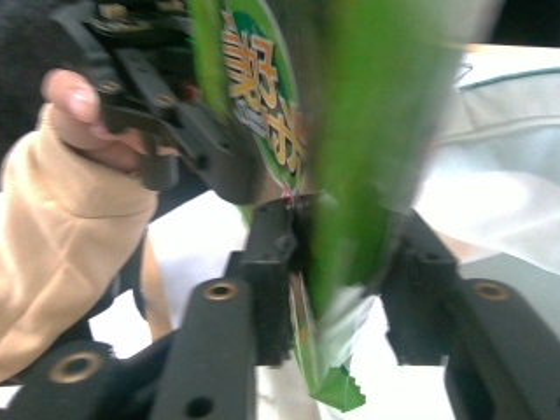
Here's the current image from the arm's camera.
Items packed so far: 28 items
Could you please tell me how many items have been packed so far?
28 items
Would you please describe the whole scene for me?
A dark gripper in the foreground holds a shiny green package with Japanese writing on it, blurred in places. On the left, a hand in a tan sleeve is next to another dark mechanical device. Behind them are white surfaces and a pale, greyish fabric-like item on the right.
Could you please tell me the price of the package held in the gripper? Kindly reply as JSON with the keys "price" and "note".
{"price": null, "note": "The price can't be told from this photo."}
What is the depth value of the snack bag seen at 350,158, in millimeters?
61 millimeters
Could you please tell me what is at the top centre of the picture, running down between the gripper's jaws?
A green snack package
